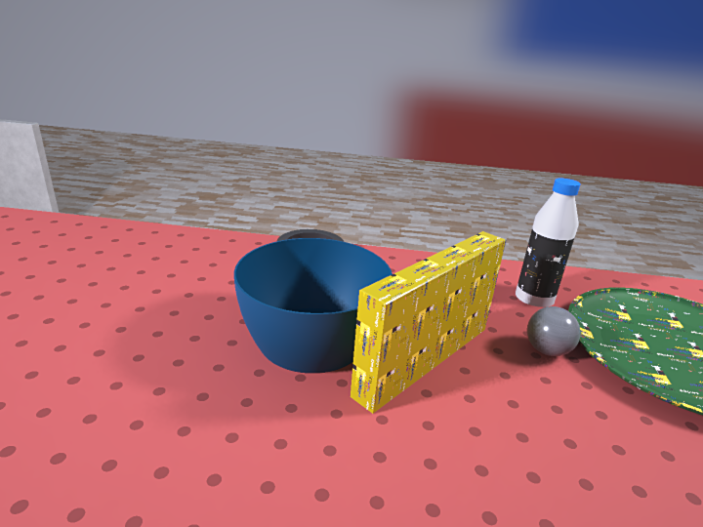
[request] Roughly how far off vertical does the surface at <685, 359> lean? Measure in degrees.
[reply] 90
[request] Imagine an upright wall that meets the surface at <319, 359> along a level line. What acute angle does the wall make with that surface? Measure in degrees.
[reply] 20
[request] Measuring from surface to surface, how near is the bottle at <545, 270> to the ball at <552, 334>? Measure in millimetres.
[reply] 74
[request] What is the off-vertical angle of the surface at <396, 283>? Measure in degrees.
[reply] 90
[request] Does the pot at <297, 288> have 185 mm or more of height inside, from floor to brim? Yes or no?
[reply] No.
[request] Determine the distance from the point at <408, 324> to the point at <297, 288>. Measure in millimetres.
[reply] 202
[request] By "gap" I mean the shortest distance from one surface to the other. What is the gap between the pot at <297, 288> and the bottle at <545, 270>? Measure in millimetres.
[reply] 219
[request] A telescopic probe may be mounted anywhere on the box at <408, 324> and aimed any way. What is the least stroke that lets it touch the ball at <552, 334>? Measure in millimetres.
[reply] 46
